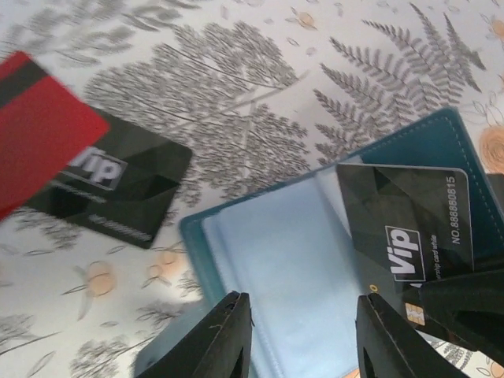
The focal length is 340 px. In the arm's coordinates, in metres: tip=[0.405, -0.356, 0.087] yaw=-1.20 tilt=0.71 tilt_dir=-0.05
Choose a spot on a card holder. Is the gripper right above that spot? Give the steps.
Card holder: at (268, 242)
Where the gripper would land: (255, 288)
Offset right in the image ≈ 0.006 m
Offset up in the image ≈ 0.023 m
Image right, in the arm's axes = (cos(yaw), sin(yaw)) = (cos(-1.20), sin(-1.20)) = (0.362, -0.932)
Image up, in the arm's axes = (-sin(yaw), cos(yaw)) = (0.932, 0.362)
Move = offset right * image right + offset up * image up = 0.006 * (0.362, -0.932) + 0.023 * (0.932, 0.362) = (0.024, 0.003) m
Goal = tip + move = (0.405, -0.356) + (0.024, 0.003) = (0.429, -0.353) m
Length of the move = sqrt(0.024^2 + 0.003^2) = 0.024 m
Lined up (within 0.02 m)? 0.024 >= 0.02, so no
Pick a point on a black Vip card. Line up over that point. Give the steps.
Black Vip card: at (110, 192)
Where the gripper would land: (255, 288)
Offset right in the image ≈ -0.068 m
Offset up in the image ≈ 0.046 m
Image right, in the arm's axes = (cos(yaw), sin(yaw)) = (cos(-1.20), sin(-1.20)) = (0.362, -0.932)
Image up, in the arm's axes = (-sin(yaw), cos(yaw)) = (0.932, 0.362)
Move = offset right * image right + offset up * image up = -0.068 * (0.362, -0.932) + 0.046 * (0.932, 0.362) = (0.018, 0.080) m
Goal = tip + move = (0.405, -0.356) + (0.018, 0.080) = (0.423, -0.276) m
Length of the move = sqrt(0.018^2 + 0.080^2) = 0.082 m
Lined up before the move (within 0.02 m)? 0.082 >= 0.02, so no
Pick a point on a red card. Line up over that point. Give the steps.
Red card: at (31, 126)
Where the gripper would land: (255, 288)
Offset right in the image ≈ -0.103 m
Offset up in the image ≈ 0.074 m
Image right, in the arm's axes = (cos(yaw), sin(yaw)) = (cos(-1.20), sin(-1.20)) = (0.362, -0.932)
Image up, in the arm's axes = (-sin(yaw), cos(yaw)) = (0.932, 0.362)
Move = offset right * image right + offset up * image up = -0.103 * (0.362, -0.932) + 0.074 * (0.932, 0.362) = (0.032, 0.123) m
Goal = tip + move = (0.405, -0.356) + (0.032, 0.123) = (0.437, -0.233) m
Length of the move = sqrt(0.032^2 + 0.123^2) = 0.127 m
Lined up before the move (within 0.02 m)? 0.127 >= 0.02, so no
